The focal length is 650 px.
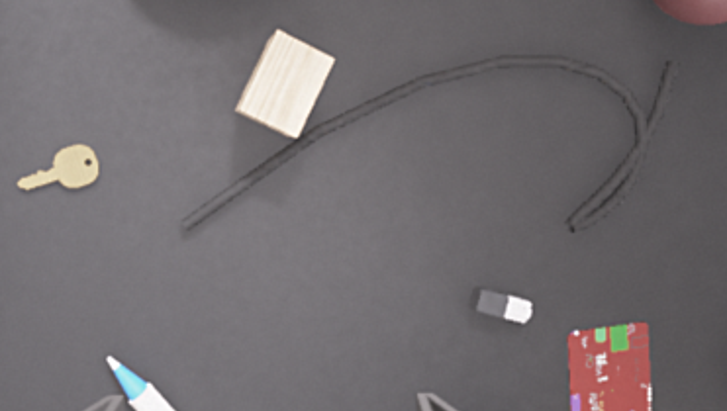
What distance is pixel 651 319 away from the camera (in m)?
0.426

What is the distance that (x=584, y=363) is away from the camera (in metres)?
0.416

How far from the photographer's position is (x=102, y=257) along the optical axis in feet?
1.095

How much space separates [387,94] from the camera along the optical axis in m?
0.356

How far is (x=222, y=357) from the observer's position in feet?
1.172

